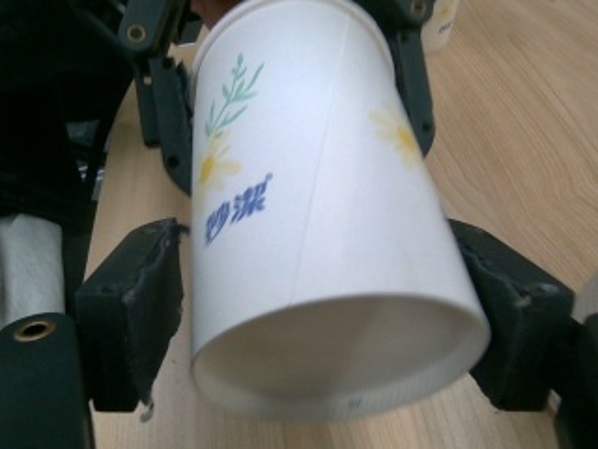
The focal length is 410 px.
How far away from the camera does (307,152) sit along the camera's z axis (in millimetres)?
68

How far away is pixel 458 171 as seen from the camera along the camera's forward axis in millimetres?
266

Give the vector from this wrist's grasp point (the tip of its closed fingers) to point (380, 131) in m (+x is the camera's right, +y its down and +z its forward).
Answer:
(0.014, -0.023, -0.038)

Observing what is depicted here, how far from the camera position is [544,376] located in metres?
0.070

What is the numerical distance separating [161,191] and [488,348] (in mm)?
259

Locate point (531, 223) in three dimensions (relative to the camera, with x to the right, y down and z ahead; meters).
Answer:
(0.129, 0.000, 0.235)

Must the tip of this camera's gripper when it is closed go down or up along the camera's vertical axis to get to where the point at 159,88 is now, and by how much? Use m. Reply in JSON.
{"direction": "up", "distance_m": 0.043}

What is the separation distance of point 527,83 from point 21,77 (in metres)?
0.368

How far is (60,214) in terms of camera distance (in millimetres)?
326

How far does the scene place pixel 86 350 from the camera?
6.3 cm

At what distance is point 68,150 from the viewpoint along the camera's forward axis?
0.351 meters

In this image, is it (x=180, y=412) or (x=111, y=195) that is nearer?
(x=180, y=412)

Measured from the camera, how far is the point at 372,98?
7.9 cm

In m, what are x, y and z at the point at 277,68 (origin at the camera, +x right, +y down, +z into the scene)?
(-0.004, -0.030, 0.079)

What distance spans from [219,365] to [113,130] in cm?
33.5

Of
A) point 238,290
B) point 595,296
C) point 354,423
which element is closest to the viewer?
point 238,290

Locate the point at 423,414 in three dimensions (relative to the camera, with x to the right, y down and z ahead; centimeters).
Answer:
(5.5, 8.4, 18.3)

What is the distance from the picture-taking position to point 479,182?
0.258 m

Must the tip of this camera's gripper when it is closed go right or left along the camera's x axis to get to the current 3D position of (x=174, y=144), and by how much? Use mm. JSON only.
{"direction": "left", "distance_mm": 34}

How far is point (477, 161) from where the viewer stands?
0.268 meters

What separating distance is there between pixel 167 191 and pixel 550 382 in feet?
0.870

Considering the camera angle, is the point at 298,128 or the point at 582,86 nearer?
the point at 298,128

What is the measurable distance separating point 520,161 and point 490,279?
0.732 ft

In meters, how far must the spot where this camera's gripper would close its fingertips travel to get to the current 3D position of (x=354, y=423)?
0.112

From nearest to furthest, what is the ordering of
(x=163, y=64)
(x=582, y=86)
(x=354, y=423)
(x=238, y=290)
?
1. (x=238, y=290)
2. (x=163, y=64)
3. (x=354, y=423)
4. (x=582, y=86)

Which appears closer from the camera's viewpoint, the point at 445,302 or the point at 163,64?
the point at 445,302

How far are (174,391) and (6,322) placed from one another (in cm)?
12.3
